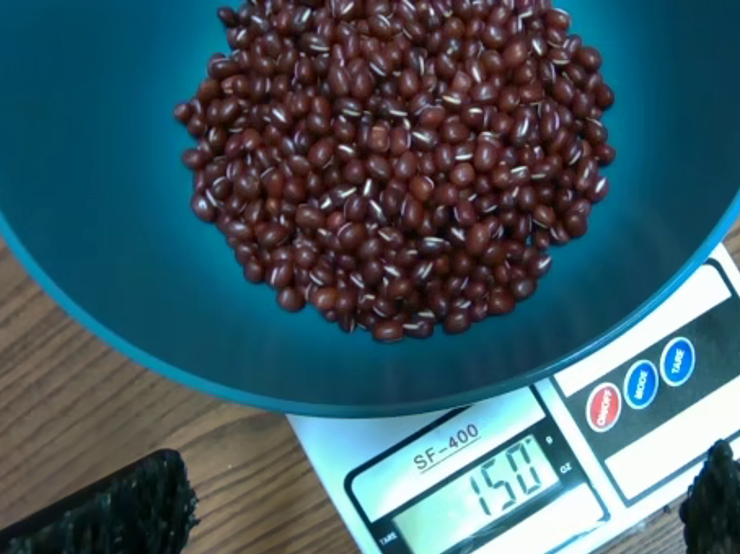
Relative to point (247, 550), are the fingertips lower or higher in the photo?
Higher.
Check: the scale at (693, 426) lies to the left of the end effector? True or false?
False.
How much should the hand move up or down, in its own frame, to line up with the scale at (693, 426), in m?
Down: 0.042 m.
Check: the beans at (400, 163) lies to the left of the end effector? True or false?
True.
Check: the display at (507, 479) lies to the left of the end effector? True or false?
False.
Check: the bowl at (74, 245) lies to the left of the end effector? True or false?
True.
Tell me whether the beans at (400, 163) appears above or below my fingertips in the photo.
Above.
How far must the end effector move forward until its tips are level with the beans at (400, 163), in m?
0.072 m.
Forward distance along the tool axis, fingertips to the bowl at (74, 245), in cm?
3.0 cm.
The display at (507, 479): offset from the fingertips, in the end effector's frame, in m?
Right: 0.019 m, down: 0.055 m and forward: 0.055 m.
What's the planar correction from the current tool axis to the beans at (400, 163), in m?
Left: 0.013 m and up: 0.041 m.
